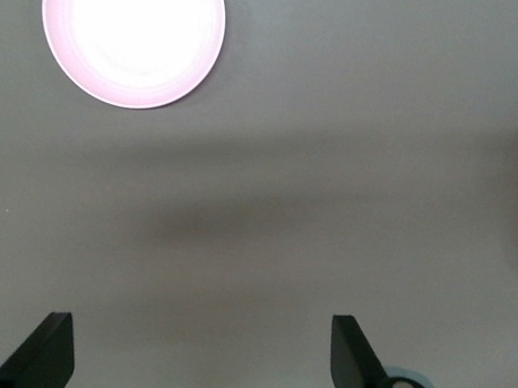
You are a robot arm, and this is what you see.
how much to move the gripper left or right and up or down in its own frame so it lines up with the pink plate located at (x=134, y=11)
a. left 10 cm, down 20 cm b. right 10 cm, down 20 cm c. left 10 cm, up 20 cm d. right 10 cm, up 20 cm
c.
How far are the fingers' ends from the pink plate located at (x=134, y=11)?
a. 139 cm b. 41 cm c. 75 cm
b.
